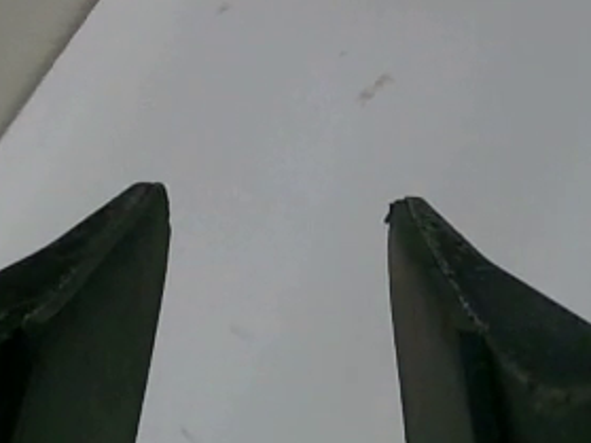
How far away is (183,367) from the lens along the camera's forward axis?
516 mm

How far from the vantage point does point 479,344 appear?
83 mm

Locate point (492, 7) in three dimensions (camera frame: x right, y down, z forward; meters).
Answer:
(0.126, -0.137, 0.519)

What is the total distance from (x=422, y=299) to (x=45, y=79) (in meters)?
0.658

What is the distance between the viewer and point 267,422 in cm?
47.5

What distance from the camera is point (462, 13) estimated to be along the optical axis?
1.733 feet

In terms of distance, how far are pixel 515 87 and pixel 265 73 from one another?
0.185m

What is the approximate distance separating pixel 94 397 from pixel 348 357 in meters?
0.367

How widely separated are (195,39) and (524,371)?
0.595 metres

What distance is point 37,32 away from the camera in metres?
0.690

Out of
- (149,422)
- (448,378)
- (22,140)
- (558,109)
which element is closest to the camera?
(448,378)

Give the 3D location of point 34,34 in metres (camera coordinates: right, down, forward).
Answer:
(-0.220, -0.157, 0.690)

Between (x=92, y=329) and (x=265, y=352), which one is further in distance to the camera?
(x=265, y=352)

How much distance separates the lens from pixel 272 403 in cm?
47.8

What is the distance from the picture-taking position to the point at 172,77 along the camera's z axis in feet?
2.074

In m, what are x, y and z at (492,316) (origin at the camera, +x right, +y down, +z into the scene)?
(0.021, 0.010, 0.090)

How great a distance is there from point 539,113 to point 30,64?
0.434 meters

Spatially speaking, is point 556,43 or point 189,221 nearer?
point 556,43

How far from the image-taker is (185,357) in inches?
20.40

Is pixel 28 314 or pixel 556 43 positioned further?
pixel 556 43

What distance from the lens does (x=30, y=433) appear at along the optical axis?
3.38 inches

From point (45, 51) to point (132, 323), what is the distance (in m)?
0.623

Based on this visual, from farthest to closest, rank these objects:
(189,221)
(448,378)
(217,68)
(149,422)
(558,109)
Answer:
(217,68), (189,221), (149,422), (558,109), (448,378)
